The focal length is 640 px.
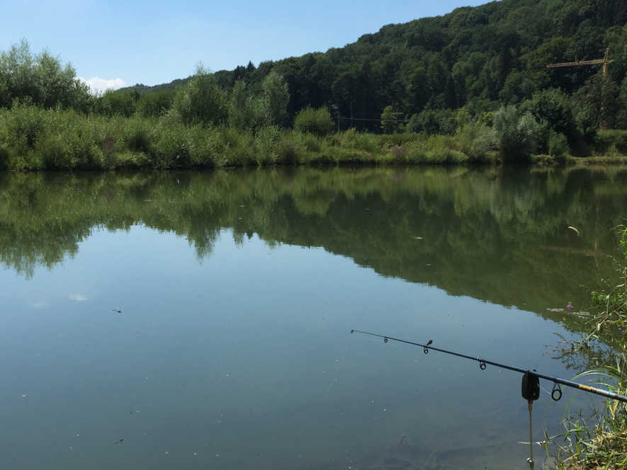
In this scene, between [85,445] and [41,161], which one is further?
[41,161]

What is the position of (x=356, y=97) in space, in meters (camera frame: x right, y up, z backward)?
(4.64, 14.79, -68.89)

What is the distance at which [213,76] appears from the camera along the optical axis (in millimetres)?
37314

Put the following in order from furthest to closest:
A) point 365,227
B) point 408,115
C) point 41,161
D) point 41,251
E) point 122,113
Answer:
point 408,115
point 122,113
point 41,161
point 365,227
point 41,251

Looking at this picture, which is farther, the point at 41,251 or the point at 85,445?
the point at 41,251

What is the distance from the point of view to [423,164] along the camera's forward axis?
41176 mm

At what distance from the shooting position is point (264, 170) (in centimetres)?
3301

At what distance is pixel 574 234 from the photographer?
465 inches

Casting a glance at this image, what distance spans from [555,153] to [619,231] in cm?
3486

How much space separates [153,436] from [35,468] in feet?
2.08

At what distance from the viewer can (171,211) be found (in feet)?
49.0

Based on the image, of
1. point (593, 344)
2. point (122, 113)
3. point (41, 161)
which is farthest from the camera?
point (122, 113)

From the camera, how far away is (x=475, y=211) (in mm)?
15930

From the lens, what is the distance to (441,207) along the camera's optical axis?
17027 mm

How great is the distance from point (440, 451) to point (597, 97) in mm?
62899

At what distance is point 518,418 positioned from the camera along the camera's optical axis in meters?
4.09

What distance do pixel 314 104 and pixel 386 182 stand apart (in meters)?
42.6

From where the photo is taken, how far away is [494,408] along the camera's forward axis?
4263 mm

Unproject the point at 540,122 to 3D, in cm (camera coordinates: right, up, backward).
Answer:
(1596, 796, -4422)

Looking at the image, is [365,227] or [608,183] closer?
[365,227]

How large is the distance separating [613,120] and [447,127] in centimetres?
1758

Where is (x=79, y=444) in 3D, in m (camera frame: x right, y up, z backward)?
(-1.34, -1.21, -3.83)

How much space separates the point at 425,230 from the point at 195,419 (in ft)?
30.2
